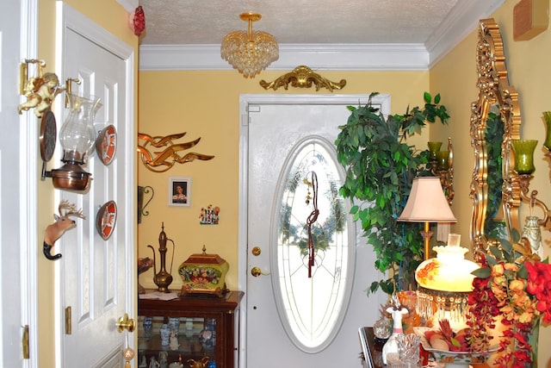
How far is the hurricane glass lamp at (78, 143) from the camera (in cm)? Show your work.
Edges: (82, 96), (68, 190)
Actual size: about 30.9 cm
Size in the image = sqrt((82 - 68)^2 + (190 - 96)^2) = 95 px
Focal length: about 590 px
Depth = focal length * actual size / size in the image = 590 * 30.9 / 95 = 191.9 cm
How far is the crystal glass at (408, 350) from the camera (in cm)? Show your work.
Edges: (408, 333), (408, 367)
Actual size: about 13.2 cm
Size in the image = 367 - 333 = 34 px
Depth = focal length * actual size / size in the image = 590 * 13.2 / 34 = 229.1 cm
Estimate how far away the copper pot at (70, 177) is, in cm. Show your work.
Edges: (50, 177), (91, 177)
Actual size: about 12.9 cm
Size in the image = 91 - 50 = 41 px
Depth = focal length * actual size / size in the image = 590 * 12.9 / 41 = 185.6 cm
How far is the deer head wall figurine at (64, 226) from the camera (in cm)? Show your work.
Edges: (75, 205), (44, 256)
Actual size: about 19.1 cm
Size in the image = sqrt((75 - 44)^2 + (256 - 205)^2) = 60 px
Depth = focal length * actual size / size in the image = 590 * 19.1 / 60 = 187.8 cm
